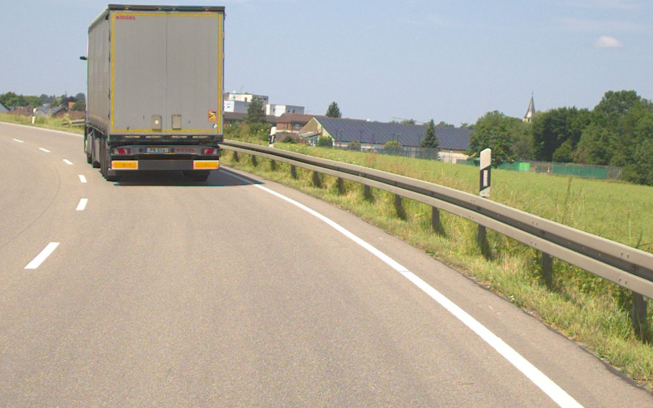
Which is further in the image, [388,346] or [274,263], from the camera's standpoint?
[274,263]

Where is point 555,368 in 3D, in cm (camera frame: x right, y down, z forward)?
(143, 102, 1167)

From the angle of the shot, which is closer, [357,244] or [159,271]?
[159,271]

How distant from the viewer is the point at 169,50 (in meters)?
40.1

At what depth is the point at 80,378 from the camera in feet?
36.7

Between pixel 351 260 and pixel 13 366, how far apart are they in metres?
9.20

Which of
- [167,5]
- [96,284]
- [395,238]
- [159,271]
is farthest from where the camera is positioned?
[167,5]

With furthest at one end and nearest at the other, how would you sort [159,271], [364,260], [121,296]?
[364,260] > [159,271] > [121,296]

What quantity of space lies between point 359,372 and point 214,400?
1.47 m

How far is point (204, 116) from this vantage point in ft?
132

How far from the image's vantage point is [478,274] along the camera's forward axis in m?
18.5

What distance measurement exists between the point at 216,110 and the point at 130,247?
18.1 m

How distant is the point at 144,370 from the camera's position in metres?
11.6

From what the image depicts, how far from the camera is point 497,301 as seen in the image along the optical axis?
16.0 meters

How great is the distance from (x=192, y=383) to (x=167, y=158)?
29917 mm

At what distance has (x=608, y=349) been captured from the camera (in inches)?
516

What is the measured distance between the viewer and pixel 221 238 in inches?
935

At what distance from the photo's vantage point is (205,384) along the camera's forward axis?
11.0 meters

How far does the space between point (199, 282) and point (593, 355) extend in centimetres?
613

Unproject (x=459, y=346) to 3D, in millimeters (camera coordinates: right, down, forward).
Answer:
(922, 978, 12948)

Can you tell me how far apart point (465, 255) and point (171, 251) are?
3400 millimetres

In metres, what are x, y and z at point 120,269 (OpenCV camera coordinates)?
(-2.09, 0.66, 18.97)

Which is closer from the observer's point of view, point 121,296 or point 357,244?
point 121,296
